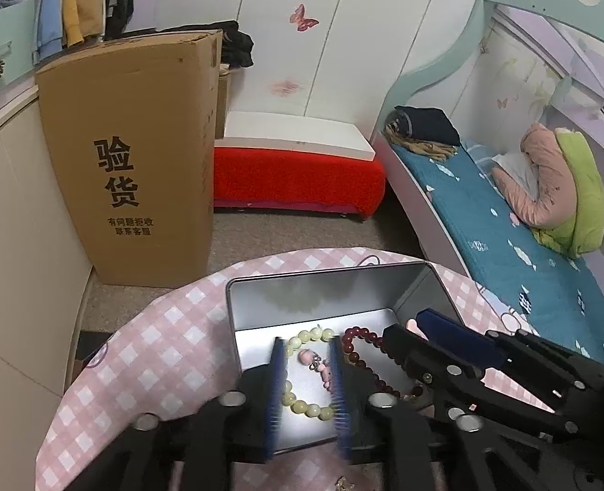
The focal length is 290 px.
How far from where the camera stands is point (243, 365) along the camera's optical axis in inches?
7.18

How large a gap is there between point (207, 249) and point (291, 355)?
3.020 feet

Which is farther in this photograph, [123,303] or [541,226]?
[541,226]

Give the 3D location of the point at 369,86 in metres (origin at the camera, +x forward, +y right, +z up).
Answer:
(1.240, 0.323, 0.797)

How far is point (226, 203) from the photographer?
121.9cm

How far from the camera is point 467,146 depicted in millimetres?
1449

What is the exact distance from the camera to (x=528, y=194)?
3.478 ft

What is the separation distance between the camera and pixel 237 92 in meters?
1.187

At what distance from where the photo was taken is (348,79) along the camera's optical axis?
3.960 feet

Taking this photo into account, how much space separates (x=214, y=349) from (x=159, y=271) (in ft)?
2.834

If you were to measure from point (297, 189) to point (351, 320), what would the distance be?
1.046 meters

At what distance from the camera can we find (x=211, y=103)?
0.697 m

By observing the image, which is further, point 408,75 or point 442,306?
point 408,75

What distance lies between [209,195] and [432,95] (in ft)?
4.018

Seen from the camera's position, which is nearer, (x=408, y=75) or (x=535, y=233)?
(x=535, y=233)

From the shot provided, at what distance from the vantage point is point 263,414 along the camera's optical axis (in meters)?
0.069

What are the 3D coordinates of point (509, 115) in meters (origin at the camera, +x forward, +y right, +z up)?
(1.317, 1.284, 0.864)

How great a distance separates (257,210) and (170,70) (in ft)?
2.996

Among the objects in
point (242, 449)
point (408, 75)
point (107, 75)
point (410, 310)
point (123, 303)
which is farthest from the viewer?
point (408, 75)

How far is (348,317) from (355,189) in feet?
3.625

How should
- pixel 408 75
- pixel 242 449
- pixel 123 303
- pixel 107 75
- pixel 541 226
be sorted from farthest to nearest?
pixel 408 75, pixel 541 226, pixel 123 303, pixel 107 75, pixel 242 449

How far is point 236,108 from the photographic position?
1246 millimetres

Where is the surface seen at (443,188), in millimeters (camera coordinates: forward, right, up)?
(1049, 571, 241)
